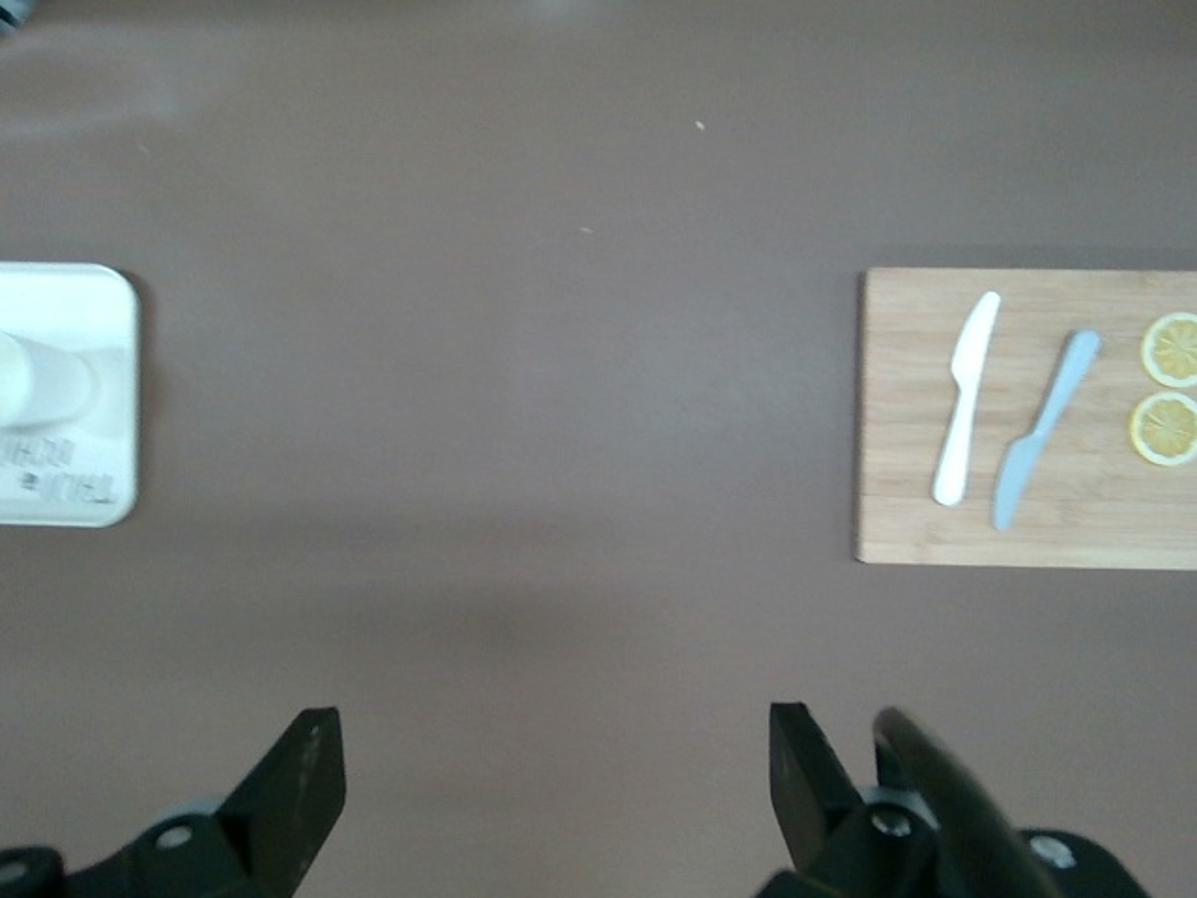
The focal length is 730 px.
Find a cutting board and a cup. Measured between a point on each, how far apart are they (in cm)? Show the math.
Cutting board: at (1098, 506), depth: about 58.1 cm
Cup: at (47, 384), depth: about 55.4 cm
Offset across the image: about 83.7 cm
Depth offset = 58.1 - 55.4 = 2.7 cm
Total distance = sqrt(offset across the image^2 + depth offset^2) = sqrt(83.7^2 + 2.7^2) = 83.7 cm
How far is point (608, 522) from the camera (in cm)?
60.4
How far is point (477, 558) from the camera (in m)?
0.61
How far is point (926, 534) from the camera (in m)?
0.59
